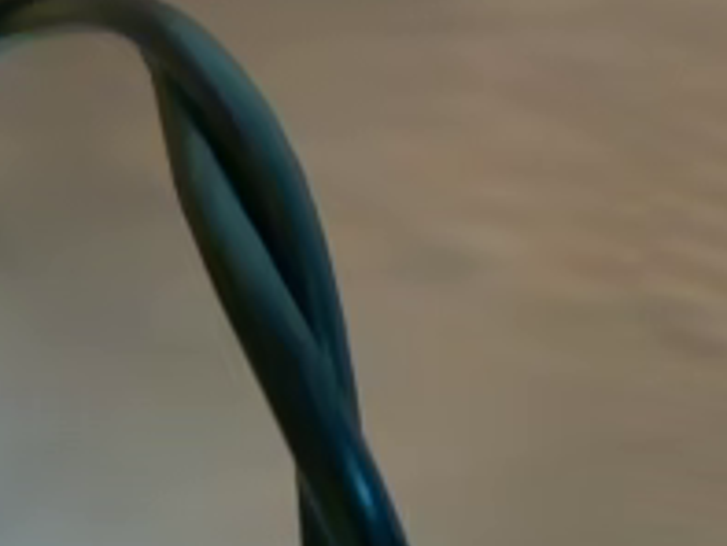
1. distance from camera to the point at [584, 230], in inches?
14.1 inches
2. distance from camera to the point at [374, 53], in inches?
13.2 inches
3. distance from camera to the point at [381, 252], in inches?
13.2 inches
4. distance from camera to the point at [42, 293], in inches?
12.0 inches
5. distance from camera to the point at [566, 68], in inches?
14.1 inches
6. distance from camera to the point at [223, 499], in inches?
12.6 inches
